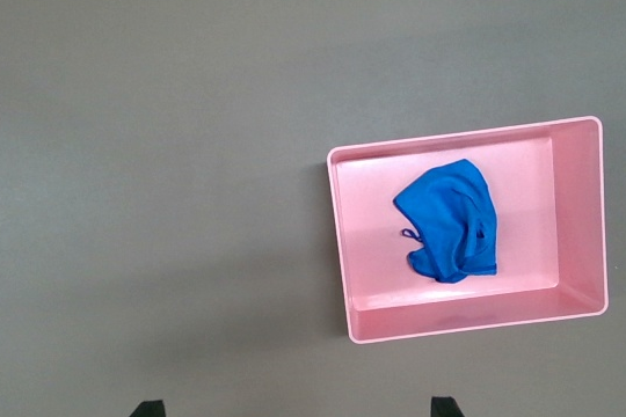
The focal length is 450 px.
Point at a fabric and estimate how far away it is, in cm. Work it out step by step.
Position in the image: (448, 206)
Opposite edges: (434, 168), (462, 278)
Span in pixels = sqrt((462 - 434)**2 + (278 - 168)**2) = 114 px
Physical span ~ 15.7 cm
Distance from the camera = focal length * physical span / span in pixels = 450 * 15.7 / 114 = 62.0 cm
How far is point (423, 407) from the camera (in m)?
0.674
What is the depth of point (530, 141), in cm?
60.7
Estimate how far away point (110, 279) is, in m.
0.648
